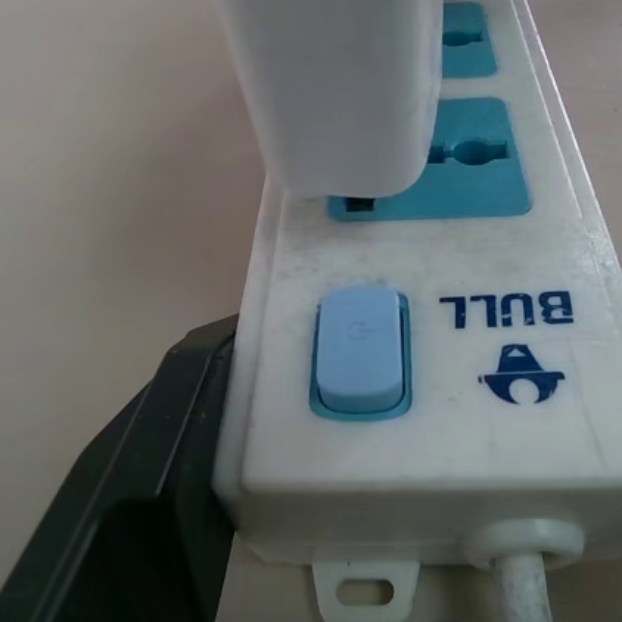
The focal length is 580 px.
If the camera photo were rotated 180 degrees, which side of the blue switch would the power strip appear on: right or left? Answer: left
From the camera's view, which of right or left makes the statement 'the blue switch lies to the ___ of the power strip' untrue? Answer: right
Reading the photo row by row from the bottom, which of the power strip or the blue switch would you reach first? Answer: the power strip
